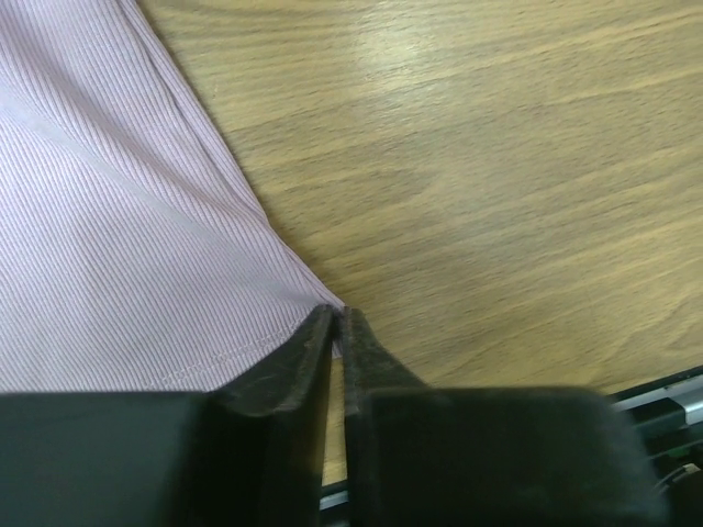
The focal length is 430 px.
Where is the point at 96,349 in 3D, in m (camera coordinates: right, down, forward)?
(-0.091, 0.028, 0.150)

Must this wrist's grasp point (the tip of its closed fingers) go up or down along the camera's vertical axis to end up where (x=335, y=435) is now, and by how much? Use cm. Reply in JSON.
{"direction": "down", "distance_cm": 5.1}

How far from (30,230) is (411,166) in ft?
0.42

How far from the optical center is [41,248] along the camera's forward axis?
139 millimetres

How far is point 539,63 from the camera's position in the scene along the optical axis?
14.8 centimetres

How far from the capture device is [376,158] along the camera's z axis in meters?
0.15

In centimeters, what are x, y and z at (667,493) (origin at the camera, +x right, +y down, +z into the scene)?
(13.4, 9.6, 18.3)

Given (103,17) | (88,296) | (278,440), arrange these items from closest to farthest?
1. (278,440)
2. (103,17)
3. (88,296)

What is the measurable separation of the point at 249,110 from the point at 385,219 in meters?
0.06

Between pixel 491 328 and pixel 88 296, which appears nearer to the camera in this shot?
pixel 88 296

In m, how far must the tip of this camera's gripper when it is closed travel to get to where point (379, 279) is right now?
0.02

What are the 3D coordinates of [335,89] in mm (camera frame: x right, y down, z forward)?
(-6, -59, 141)

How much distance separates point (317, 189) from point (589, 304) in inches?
4.71

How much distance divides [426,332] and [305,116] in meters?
0.09

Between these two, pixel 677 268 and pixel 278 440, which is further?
pixel 677 268

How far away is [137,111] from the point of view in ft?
0.44

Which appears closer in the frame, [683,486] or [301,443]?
[301,443]

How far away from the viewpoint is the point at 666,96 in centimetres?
15.8

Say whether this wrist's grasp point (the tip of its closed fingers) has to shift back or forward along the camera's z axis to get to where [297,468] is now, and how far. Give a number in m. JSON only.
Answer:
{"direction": "back", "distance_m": 0.081}

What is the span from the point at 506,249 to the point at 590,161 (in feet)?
0.15

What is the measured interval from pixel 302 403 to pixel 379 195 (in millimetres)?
93

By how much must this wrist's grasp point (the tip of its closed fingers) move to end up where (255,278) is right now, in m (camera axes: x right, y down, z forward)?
(-0.029, -0.013, 0.002)

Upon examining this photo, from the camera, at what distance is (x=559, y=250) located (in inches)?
6.58

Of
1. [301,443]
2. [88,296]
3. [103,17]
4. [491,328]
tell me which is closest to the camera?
[301,443]

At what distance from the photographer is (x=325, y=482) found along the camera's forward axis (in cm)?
18.0

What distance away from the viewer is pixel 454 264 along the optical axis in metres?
0.16

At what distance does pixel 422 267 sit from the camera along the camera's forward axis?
161 millimetres
